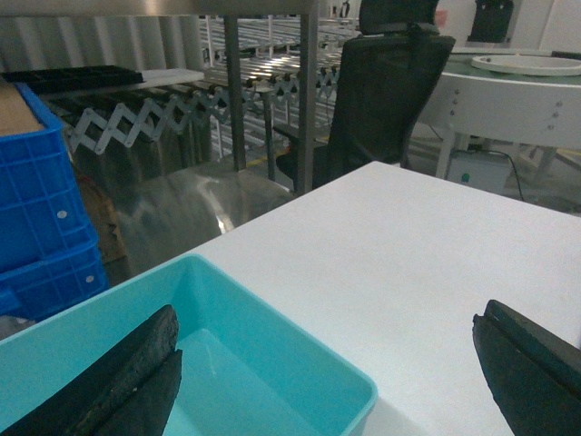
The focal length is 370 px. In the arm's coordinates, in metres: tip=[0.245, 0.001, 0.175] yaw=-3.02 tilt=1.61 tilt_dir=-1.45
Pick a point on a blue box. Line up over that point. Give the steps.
Blue box: at (300, 346)
Going straight down, the gripper lands: below the image
Offset right in the image ≈ -0.009 m
Offset up in the image ≈ 0.136 m
Image right, in the arm's axes = (cos(yaw), sin(yaw)) = (cos(-3.02), sin(-3.02)) = (-0.993, -0.121)
Image up, in the arm's axes = (-sin(yaw), cos(yaw)) = (0.121, -0.993)
Move = offset right · image right + offset up · image up = -0.009 · (-0.993, -0.121) + 0.136 · (0.121, -0.993) = (0.025, -0.134) m
Target = tip + move = (0.245, 0.001) + (0.025, -0.134) = (0.270, -0.133) m
Distance to move = √(0.025² + (-0.134)²) = 0.136 m
Lined up already (within 0.02 m)? 0.136 ≥ 0.02, so no
